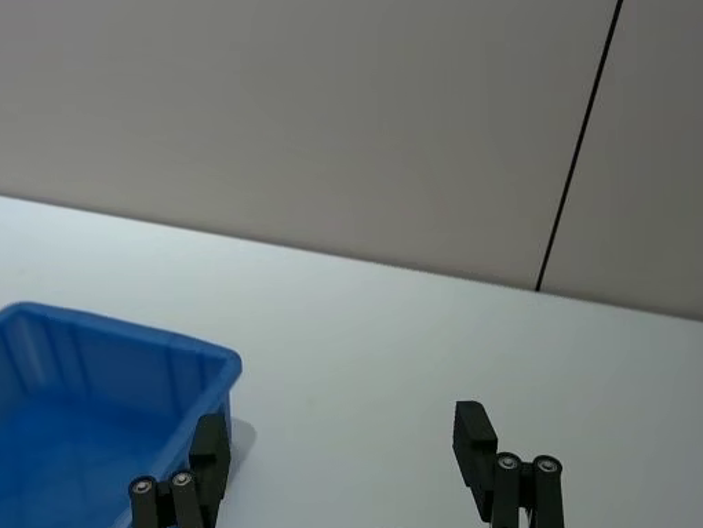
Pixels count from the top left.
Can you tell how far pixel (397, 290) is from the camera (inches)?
21.3 inches
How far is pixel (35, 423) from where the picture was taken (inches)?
14.2 inches
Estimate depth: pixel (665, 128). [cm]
46.4 centimetres
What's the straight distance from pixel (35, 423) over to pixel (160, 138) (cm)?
33.3 centimetres
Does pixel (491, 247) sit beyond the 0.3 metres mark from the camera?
yes
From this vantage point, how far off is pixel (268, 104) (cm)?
53.7 centimetres
